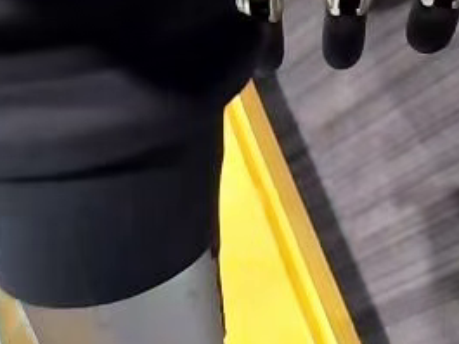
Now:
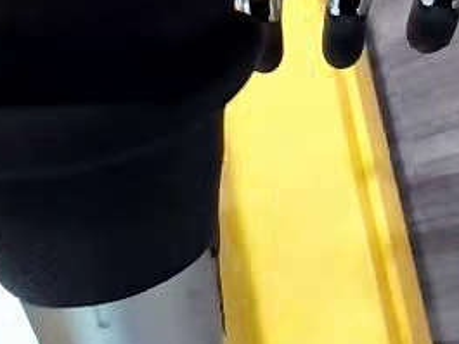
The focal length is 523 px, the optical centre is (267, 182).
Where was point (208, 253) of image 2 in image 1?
on the gripper
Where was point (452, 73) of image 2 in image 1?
[373, 149]
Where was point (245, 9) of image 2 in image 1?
on the gripper
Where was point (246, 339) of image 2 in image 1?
out of view
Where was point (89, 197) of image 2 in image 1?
on the gripper
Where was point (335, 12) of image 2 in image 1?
on the gripper
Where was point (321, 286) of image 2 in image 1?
out of view
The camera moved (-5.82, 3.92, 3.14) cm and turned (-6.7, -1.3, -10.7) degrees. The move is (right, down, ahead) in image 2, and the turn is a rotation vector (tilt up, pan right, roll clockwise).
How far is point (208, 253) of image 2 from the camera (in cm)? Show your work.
Same point in image 1: it moves with the camera, so can't triangulate
Depth by eye ≈ 6.5 cm
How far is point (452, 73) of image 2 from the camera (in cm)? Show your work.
Same point in image 1: (373, 149)
Lens distortion: small
With the camera's turn undone = (373, 149) rotated by (6.7, 1.3, 10.7) degrees = (397, 109)
Shift in x = 397 − 452 = -55 px
Pixels from centre = 397 − 267 = 130 px
Depth = (focal length × move right − pixels from centre × move ahead) / shift = (523 × (-5.82) − 130 × 3.14) / (-55) = (-3043.86 − 408.2) / (-55) = -3452.06 / (-55) = 62.8 cm
